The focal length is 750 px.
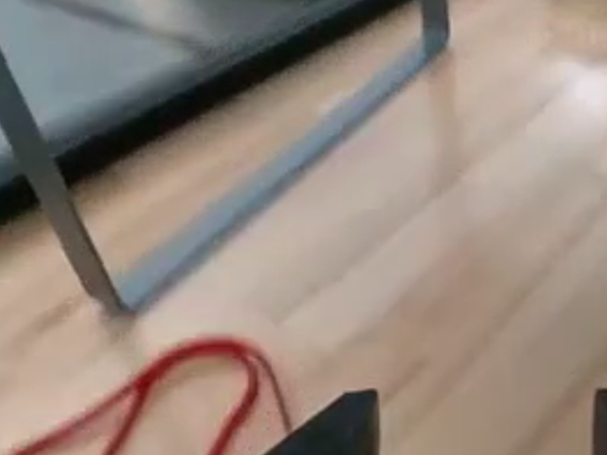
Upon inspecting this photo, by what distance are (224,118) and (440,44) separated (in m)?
0.12

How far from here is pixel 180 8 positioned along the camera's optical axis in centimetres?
308.7

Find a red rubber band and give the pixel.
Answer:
(123, 426)

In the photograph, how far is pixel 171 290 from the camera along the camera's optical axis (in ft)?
0.89

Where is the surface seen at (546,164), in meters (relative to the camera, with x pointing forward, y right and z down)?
(0.287, 0.096, -0.025)

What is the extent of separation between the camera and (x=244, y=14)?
2899mm

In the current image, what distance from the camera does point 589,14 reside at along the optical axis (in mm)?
397

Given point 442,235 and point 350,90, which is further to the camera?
point 350,90

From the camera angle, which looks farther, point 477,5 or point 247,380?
point 477,5

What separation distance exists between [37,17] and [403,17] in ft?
10.26

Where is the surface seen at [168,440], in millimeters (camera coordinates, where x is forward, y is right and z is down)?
(212, -37, 60)

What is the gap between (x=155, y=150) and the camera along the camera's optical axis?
35.6cm

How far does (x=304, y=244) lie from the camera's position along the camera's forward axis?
27.7 cm

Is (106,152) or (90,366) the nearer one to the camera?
(90,366)

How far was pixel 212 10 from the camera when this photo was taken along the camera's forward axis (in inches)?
118.16

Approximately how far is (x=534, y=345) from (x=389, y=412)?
0.157 ft

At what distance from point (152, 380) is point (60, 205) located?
5.8 centimetres

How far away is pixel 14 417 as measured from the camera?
0.765 ft
